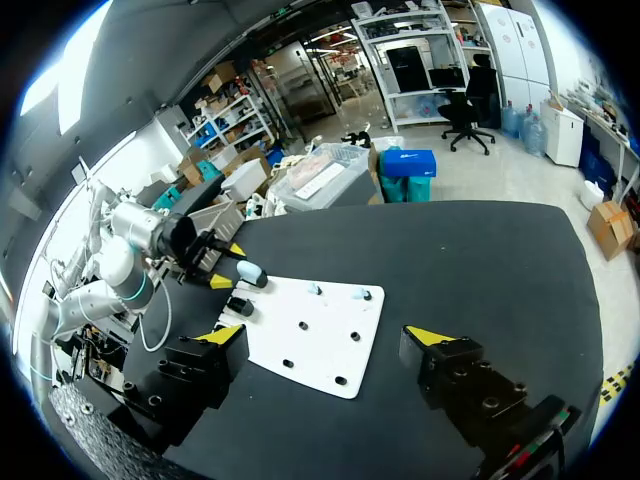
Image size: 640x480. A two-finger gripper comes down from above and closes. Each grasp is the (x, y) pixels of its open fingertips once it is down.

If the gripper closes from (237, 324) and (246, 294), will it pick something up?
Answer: Yes

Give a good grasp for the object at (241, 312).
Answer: [[242, 325], [249, 295]]

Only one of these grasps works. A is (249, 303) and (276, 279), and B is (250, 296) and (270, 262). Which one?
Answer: B

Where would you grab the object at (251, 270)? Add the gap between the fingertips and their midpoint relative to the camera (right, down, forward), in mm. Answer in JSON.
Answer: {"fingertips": [[247, 287], [261, 266]], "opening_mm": 49, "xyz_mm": [-127, 47, 368]}

